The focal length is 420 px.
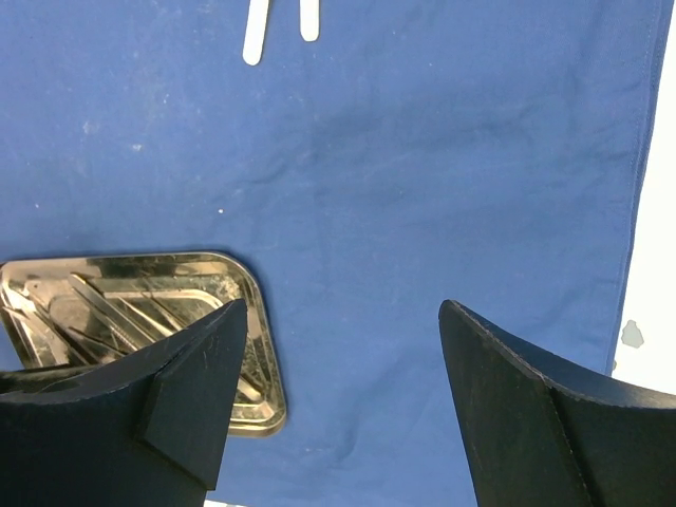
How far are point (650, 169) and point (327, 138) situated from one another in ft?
0.585

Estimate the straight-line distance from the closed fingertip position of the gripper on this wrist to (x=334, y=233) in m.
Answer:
0.124

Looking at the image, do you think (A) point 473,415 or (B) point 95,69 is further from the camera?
(B) point 95,69

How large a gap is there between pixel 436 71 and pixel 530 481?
0.204m

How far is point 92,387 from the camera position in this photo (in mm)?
72

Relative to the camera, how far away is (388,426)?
0.317m

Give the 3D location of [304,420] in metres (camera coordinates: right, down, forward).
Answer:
(-0.033, 0.128, 0.330)

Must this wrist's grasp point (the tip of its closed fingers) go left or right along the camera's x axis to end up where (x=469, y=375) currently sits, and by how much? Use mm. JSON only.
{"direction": "right", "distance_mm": 35}

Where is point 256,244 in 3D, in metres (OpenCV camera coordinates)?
(-0.061, -0.011, 0.282)

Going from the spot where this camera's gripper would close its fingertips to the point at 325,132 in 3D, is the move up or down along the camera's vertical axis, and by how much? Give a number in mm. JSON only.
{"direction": "up", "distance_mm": 94}

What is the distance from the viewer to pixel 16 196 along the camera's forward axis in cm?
30.9

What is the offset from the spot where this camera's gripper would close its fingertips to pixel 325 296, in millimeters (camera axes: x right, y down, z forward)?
(-13, 7, 136)

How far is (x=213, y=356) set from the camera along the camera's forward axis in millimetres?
111

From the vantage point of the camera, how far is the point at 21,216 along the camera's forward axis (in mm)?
315

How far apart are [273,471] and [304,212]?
0.237m

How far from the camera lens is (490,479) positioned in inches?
3.85

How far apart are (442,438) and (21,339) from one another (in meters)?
0.369

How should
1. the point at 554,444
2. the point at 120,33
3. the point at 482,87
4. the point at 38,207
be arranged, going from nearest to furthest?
the point at 554,444
the point at 482,87
the point at 120,33
the point at 38,207

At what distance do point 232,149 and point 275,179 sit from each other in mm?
32

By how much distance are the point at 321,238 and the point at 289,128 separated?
71mm

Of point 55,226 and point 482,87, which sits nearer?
point 482,87

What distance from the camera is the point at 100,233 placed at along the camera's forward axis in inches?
12.01

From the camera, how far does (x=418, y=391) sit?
0.982 ft

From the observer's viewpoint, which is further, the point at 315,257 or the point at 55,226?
the point at 55,226

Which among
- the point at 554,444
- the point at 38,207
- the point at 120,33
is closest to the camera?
the point at 554,444

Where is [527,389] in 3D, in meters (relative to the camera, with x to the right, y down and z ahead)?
(0.034, 0.024, 0.078)

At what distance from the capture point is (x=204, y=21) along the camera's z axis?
0.783ft
